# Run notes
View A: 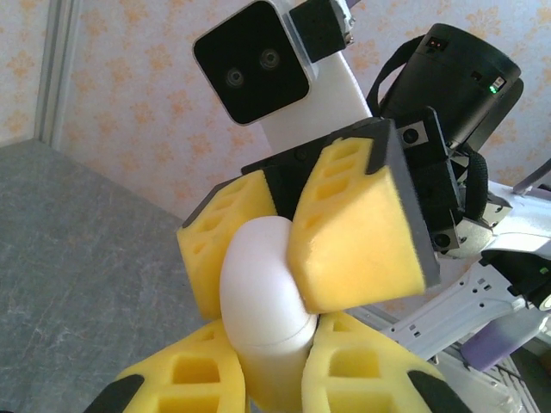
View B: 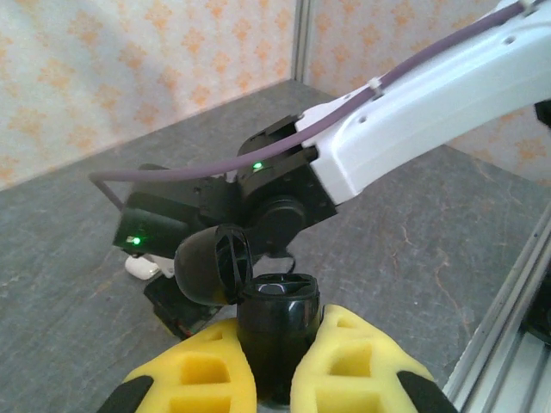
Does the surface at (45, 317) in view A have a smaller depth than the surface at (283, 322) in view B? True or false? False.
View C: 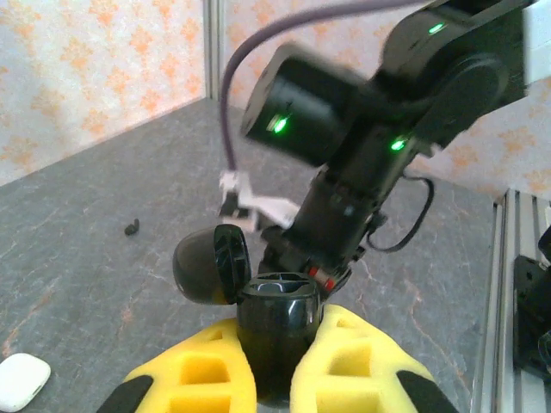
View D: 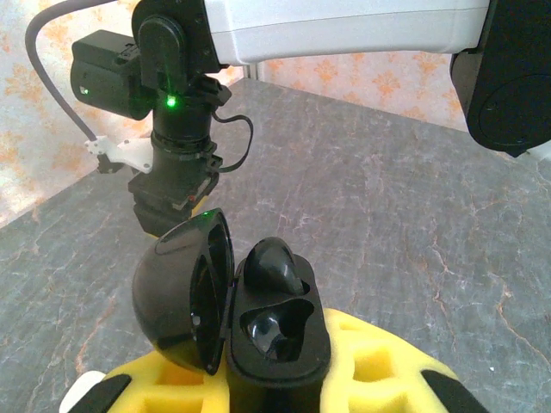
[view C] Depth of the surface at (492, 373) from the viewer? 0.370 m.
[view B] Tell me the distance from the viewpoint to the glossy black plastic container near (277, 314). 0.074 m.
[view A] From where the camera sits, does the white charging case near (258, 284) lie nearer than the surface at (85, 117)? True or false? True.
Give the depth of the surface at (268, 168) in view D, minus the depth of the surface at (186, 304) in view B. 0.232 m.
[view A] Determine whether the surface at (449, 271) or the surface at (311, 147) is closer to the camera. The surface at (311, 147).
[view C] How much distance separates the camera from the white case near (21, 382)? 0.303 m.
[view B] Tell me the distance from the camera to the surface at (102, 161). 0.666 m.
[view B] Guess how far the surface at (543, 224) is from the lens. 0.586 m.
